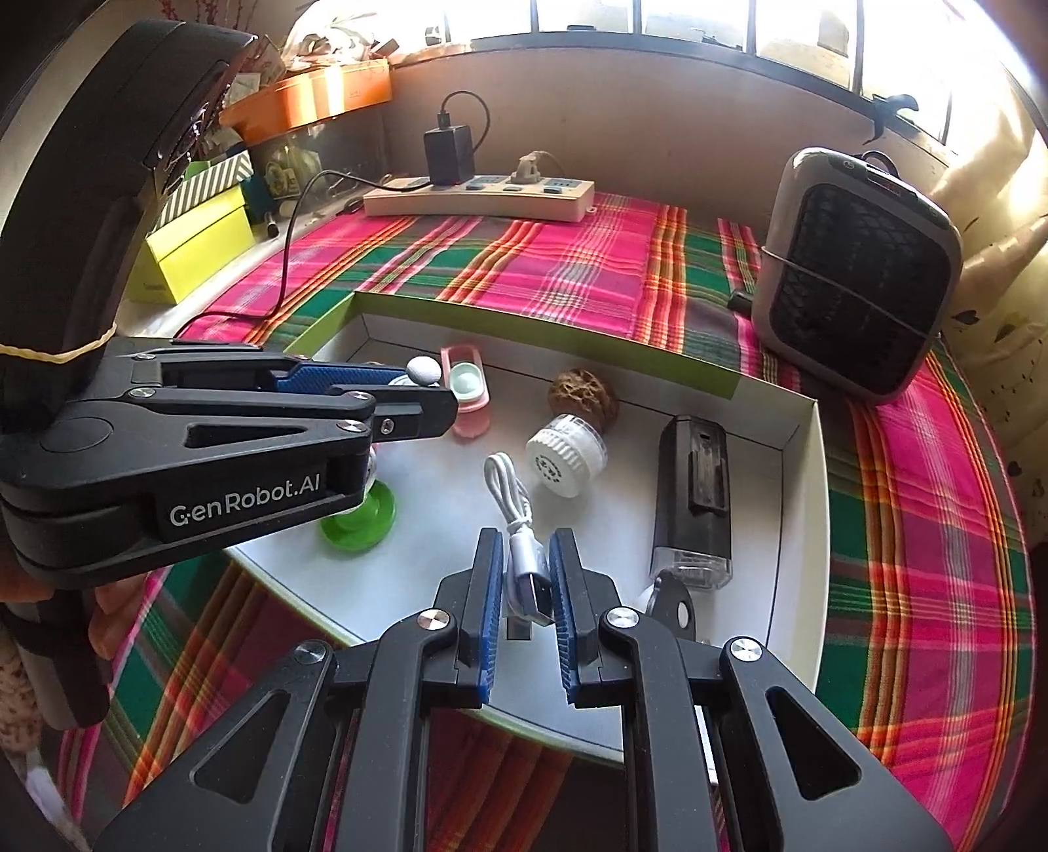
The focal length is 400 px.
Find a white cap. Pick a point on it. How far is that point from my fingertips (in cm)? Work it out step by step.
Where the fingertips would meet: pixel (524, 551), depth ≈ 12.9 cm
White cap: pixel (565, 451), depth ≈ 13.7 cm
Ahead = object depth − fingertip depth = 13.7 − 12.9 = 0.8 cm
Right of the fingertips ≈ 1.4 cm
Down from the fingertips ≈ -3.3 cm
Straight-line distance = √(ahead² + right² + down²) = √(0.8² + 1.4² + (-3.3)²) = 3.7 cm
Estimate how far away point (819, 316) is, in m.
0.166
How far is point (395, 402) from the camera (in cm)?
12.6
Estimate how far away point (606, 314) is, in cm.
23.4
